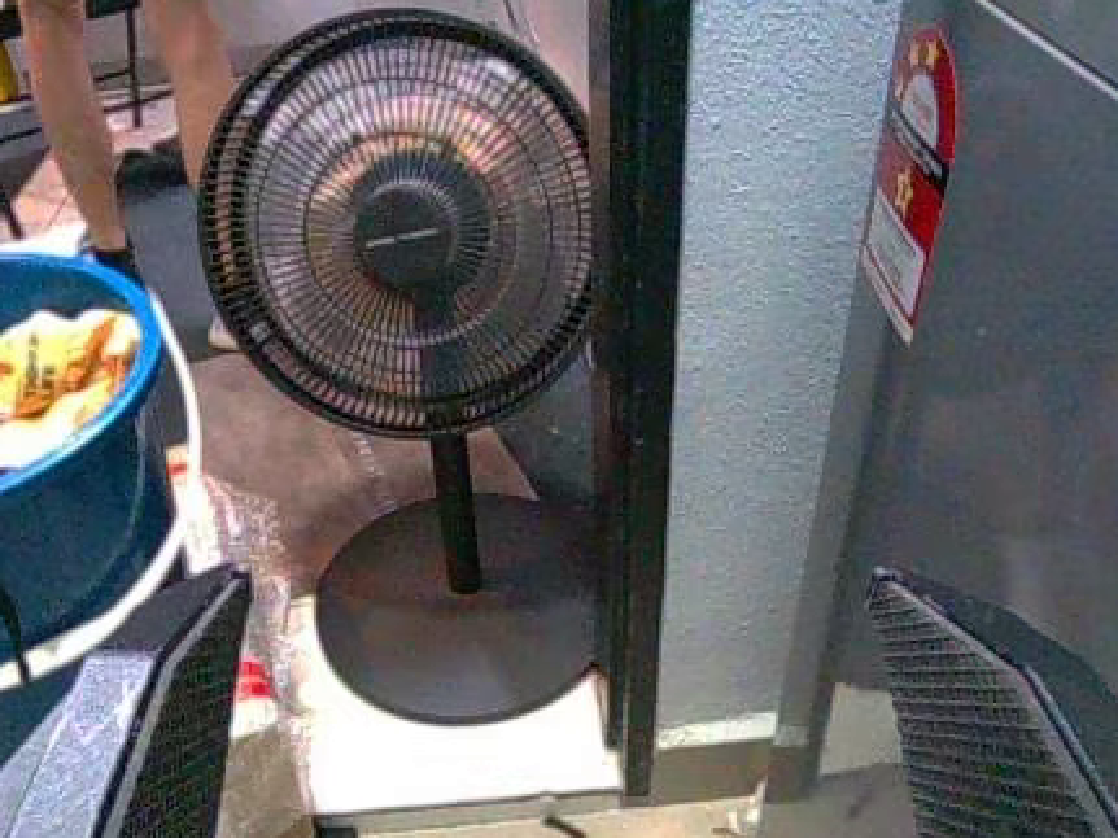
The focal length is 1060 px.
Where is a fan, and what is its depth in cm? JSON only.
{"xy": [395, 221], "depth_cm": 79.9}
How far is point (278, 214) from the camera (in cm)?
80.9
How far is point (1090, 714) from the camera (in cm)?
8.2
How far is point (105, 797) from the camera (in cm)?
7.7
